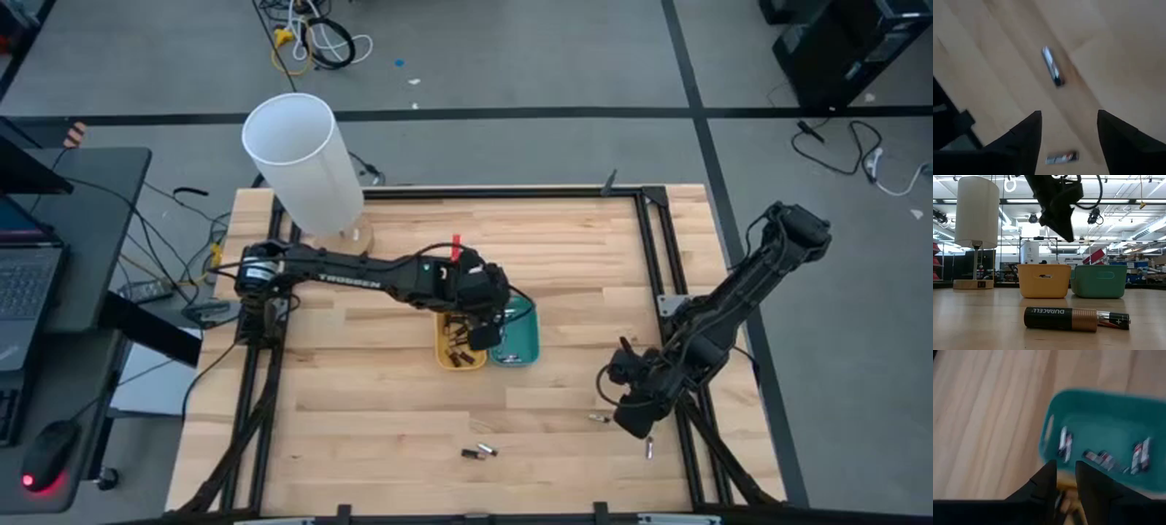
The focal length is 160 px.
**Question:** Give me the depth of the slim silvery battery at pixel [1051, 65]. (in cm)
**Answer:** That's 17.0cm.

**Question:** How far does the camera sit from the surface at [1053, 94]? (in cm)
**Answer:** About 18.2cm.

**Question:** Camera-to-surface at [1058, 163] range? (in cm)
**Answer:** About 20.7cm.

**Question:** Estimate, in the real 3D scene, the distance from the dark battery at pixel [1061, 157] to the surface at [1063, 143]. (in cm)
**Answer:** The distance is about 2.1cm.

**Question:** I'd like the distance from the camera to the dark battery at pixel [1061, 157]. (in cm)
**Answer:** About 20.2cm from the camera.

